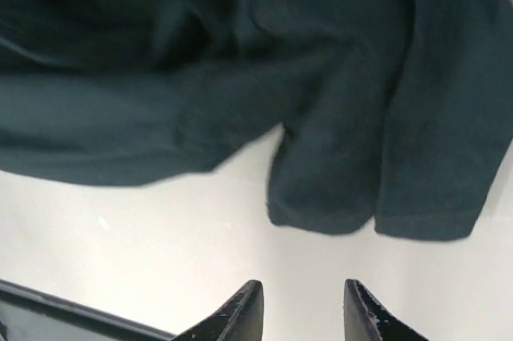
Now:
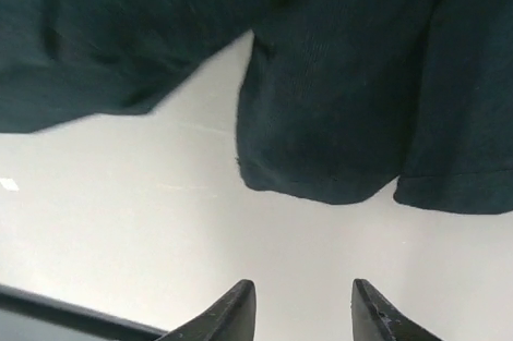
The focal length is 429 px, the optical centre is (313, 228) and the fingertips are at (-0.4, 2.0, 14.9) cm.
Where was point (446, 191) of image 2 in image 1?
[409, 224]
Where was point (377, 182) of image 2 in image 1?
[360, 218]
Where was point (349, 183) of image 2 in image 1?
[342, 219]
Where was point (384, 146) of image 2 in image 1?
[359, 193]
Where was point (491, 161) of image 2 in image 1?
[435, 204]
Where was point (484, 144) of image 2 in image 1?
[428, 193]
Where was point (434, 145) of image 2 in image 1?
[392, 193]
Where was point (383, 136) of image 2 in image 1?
[358, 187]
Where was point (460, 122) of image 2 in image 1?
[408, 179]
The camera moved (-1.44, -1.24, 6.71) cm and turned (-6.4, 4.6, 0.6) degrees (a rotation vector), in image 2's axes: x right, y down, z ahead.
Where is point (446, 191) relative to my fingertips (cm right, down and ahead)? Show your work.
In image 1: (409, 224)
Lens distortion: small
Without the rotation = (409, 224) rotated by (6.4, -4.6, -0.6) degrees = (374, 175)
Parallax in x = 374 - 446 = -72 px
Pixels from centre = 374 - 313 = 61 px
Depth = (focal length · move right - pixels from centre · move ahead) / parallax = (429 · (-1.44) - 61 · 6.71) / (-72) = (-617.76 - 409.31) / (-72) = -1027.07 / (-72) = 14.3 cm
Right of the camera = (x - centre x) · depth / focal length = (446 - 313) · 14.3 / 429 = 4.4 cm
Down from the camera = (y - centre y) · depth / focal length = (191 - 228) · 14.3 / 429 = -1.2 cm
From the fingertips = (right, down, depth) - fingertips = (4.4, -1.2, 14.3) - (-0.4, 2.0, 14.9) = (4.8, -3.2, -0.6) cm
Is that point where the fingertips would close? no
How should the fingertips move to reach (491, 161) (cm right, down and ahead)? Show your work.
In image 1: (435, 204)
Lens distortion: small
Without the rotation = (435, 204) rotated by (6.4, -4.6, -0.6) degrees = (399, 155)
Parallax in x = 399 - 491 = -92 px
Pixels from centre = 399 - 313 = 86 px
Depth = (focal length · move right - pixels from centre · move ahead) / parallax = (429 · (-1.44) - 86 · 6.71) / (-92) = (-617.76 - 577.06) / (-92) = -1194.82 / (-92) = 13.0 cm
Right of the camera = (x - centre x) · depth / focal length = (491 - 313) · 13.0 / 429 = 5.4 cm
Down from the camera = (y - centre y) · depth / focal length = (161 - 228) · 13.0 / 429 = -2.0 cm
From the fingertips = (right, down, depth) - fingertips = (5.4, -2.0, 13.0) - (-0.4, 2.0, 14.9) = (5.8, -4.0, -1.9) cm
Is that point where the fingertips would close? no
